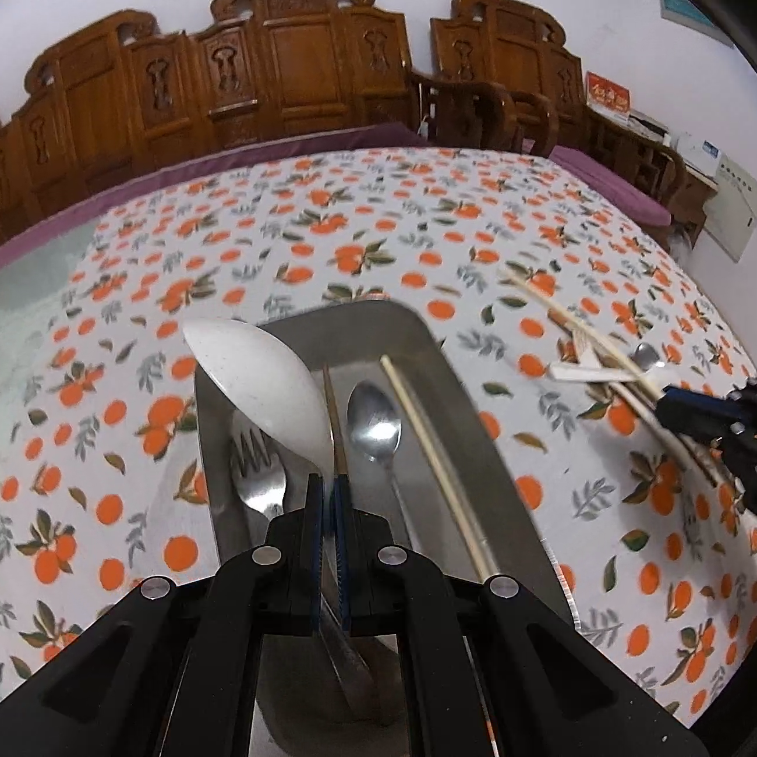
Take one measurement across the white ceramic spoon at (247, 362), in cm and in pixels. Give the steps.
Physical size ≈ 5.8 cm
Endpoints: (201, 318), (332, 444)
Size in the image = √((332 − 201)² + (444 − 318)²) = 182 px
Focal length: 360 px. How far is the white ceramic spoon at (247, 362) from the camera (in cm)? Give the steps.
Distance from the camera = focal length × physical size ÷ size in the image = 360 × 5.8 ÷ 182 = 11.5 cm
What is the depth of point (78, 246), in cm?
40.3
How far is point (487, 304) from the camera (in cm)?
26.3
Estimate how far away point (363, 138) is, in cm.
84.5
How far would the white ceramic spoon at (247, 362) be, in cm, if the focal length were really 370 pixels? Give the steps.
Distance from the camera = focal length × physical size ÷ size in the image = 370 × 5.8 ÷ 182 = 11.8 cm
